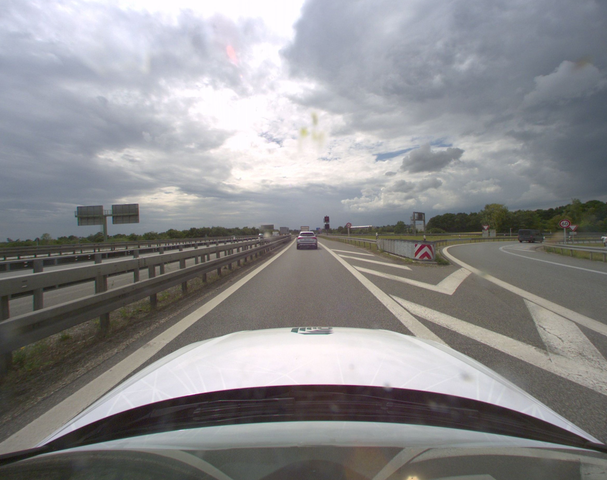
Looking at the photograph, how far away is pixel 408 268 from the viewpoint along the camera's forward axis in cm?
1014

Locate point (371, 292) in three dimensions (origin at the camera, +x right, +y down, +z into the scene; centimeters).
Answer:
(172, 130, 641)

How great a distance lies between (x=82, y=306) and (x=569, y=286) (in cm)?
1098

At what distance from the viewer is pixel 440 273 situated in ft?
29.2

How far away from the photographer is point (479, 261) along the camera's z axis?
13.4m

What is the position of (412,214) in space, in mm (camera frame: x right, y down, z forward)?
(33949, -7740, 77434)

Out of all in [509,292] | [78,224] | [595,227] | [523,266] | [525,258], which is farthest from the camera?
[595,227]

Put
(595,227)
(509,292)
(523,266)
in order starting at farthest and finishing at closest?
(595,227), (523,266), (509,292)

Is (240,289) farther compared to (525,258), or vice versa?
(525,258)

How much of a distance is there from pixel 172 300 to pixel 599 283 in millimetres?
12211

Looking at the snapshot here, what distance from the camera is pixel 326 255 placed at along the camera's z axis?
55.1 ft

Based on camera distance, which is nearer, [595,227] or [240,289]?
[240,289]

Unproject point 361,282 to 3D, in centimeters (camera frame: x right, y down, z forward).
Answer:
(177, 125, 766)

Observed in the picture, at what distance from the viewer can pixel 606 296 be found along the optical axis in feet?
19.4

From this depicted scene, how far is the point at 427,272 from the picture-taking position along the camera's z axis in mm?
9368

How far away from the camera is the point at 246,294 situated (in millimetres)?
6528

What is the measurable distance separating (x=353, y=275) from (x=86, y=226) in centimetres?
6983

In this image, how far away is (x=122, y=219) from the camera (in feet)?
187

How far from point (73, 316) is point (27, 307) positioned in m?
4.30

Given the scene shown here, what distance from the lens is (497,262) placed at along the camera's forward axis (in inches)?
502

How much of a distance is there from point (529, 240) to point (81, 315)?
186 ft

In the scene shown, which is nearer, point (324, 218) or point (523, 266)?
point (523, 266)

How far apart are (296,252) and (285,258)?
4.83 m
